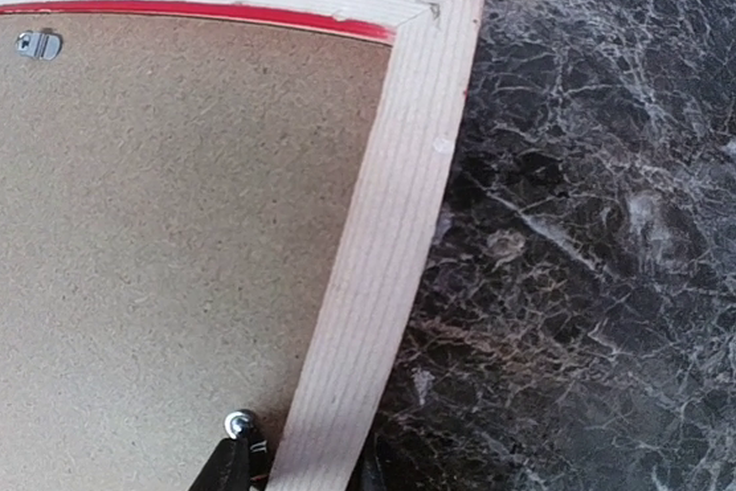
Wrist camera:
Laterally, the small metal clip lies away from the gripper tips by 8 cm left.
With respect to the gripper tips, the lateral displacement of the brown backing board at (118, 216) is 5 cm left.
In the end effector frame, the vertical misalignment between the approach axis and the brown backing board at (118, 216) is 4 cm up.
